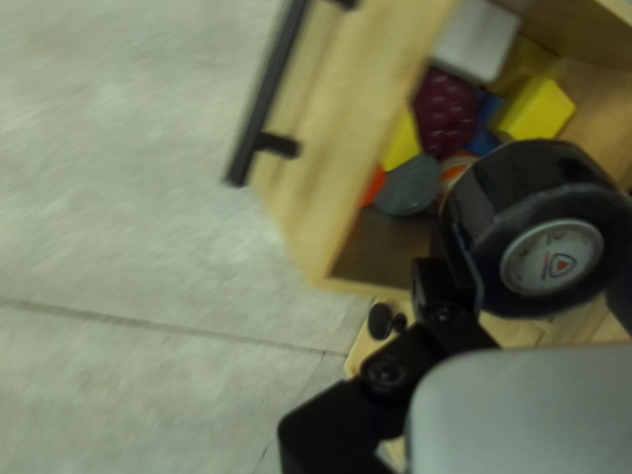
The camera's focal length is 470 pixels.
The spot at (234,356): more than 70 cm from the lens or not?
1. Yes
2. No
2.
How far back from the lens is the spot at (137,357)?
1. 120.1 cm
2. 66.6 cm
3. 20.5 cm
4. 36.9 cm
4.
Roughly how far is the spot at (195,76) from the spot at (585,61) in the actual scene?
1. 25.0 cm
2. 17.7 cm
1.
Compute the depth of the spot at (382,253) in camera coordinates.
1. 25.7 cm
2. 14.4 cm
1.
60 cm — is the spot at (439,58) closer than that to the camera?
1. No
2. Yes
2.
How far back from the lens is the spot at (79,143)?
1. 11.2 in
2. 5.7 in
1.
